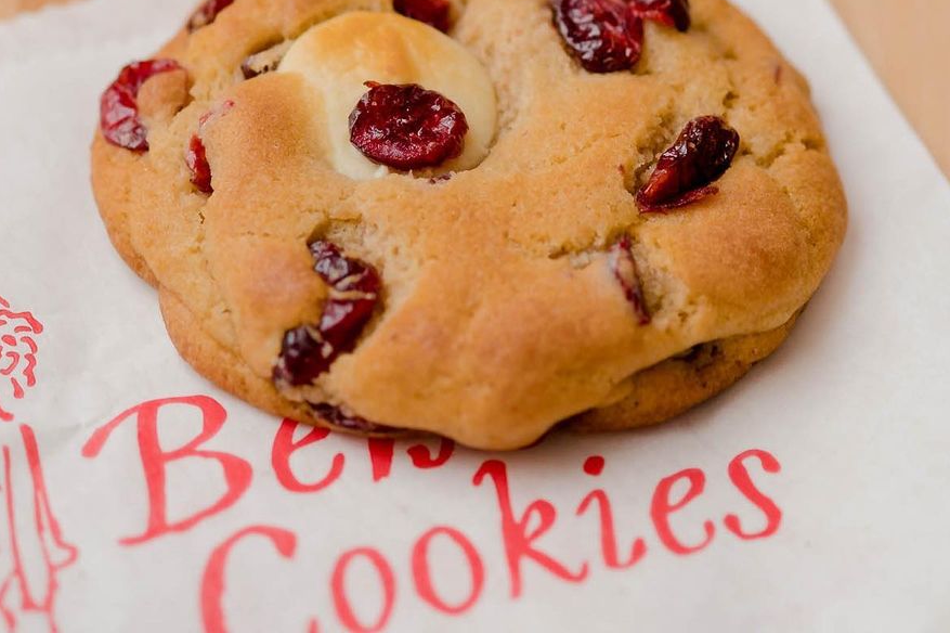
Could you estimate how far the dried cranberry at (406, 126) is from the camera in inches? 10.0
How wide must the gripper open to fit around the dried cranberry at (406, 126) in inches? 0.4
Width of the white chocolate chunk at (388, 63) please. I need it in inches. 1.0
